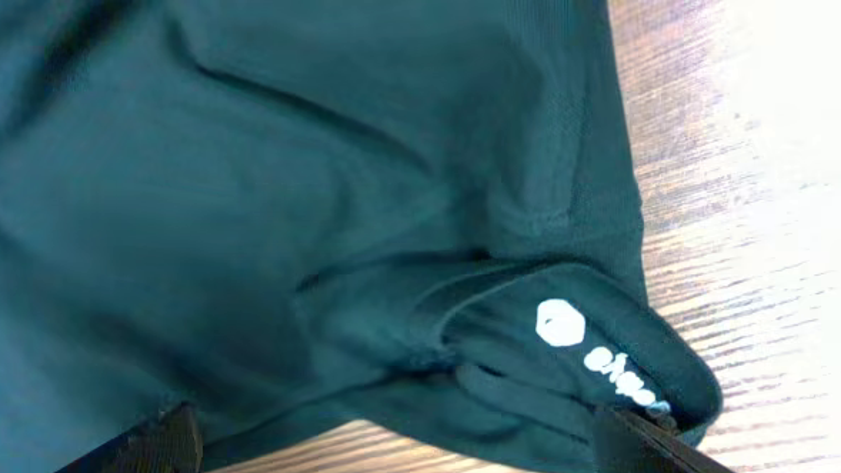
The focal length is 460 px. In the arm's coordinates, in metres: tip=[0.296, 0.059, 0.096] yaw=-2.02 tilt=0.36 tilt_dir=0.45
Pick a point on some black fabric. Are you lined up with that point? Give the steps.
Black fabric: pixel (287, 190)
Spot straight below the gripper: (469, 306)
Error right in the picture ~ -0.090 m
Error up in the picture ~ 0.039 m
Picture right, in the arm's axes = (cos(yaw), sin(yaw)) = (cos(-2.02), sin(-2.02)) = (-0.434, -0.901)
Picture up, in the arm's axes = (-sin(yaw), cos(yaw)) = (0.901, -0.434)
Move = error right * picture right + error up * picture up = -0.090 * (-0.434, -0.901) + 0.039 * (0.901, -0.434) = (0.074, 0.064) m
Target = tip + move = (0.296, 0.059) + (0.074, 0.064) = (0.370, 0.123) m
Distance to move = sqrt(0.074**2 + 0.064**2) = 0.098 m
Lined up (within 0.02 m)? 0.098 >= 0.02, so no
